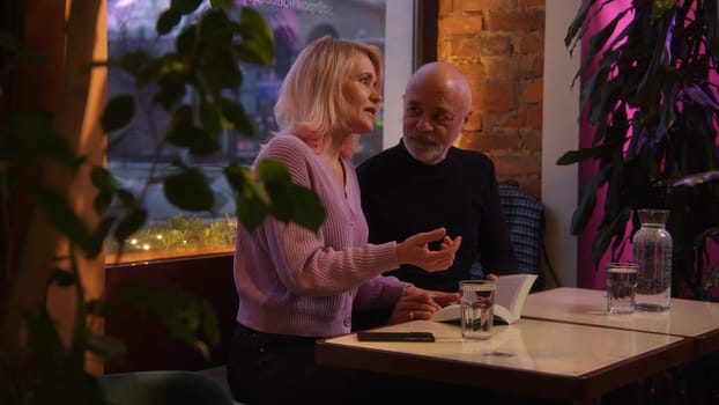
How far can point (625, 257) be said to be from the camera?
4383 millimetres

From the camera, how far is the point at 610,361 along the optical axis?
1957 millimetres

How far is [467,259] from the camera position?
3393mm

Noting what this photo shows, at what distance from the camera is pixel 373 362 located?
6.70 ft

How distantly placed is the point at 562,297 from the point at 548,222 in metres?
1.53

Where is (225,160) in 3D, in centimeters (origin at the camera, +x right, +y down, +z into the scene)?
(-46, -15, 350)

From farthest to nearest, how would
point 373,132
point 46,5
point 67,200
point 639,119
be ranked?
point 373,132 → point 639,119 → point 46,5 → point 67,200

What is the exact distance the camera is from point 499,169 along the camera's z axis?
4.55 meters

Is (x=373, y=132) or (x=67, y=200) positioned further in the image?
(x=373, y=132)

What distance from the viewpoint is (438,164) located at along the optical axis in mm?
3438

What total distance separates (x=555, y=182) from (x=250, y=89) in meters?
1.45

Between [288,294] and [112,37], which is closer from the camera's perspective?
[288,294]

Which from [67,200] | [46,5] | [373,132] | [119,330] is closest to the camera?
[67,200]

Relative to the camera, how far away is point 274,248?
257 cm

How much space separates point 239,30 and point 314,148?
2151 millimetres

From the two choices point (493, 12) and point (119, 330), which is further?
point (493, 12)

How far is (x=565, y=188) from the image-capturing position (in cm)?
436

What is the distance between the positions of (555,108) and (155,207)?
1.96 m

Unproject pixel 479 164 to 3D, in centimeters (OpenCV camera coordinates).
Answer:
(42, -13, 352)

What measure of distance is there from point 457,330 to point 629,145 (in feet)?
5.85

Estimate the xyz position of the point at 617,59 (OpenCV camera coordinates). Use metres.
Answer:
(0.98, -0.54, 3.83)

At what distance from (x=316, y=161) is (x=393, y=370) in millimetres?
837

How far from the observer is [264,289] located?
8.65ft
